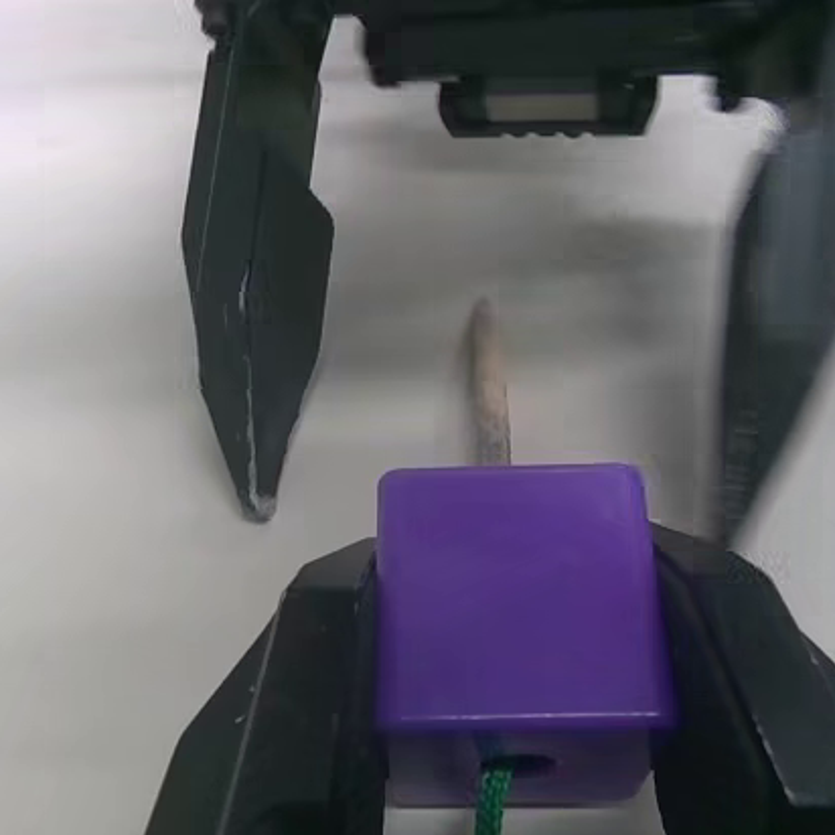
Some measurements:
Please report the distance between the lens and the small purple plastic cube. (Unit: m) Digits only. 0.078
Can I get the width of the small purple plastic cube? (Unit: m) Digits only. 0.027
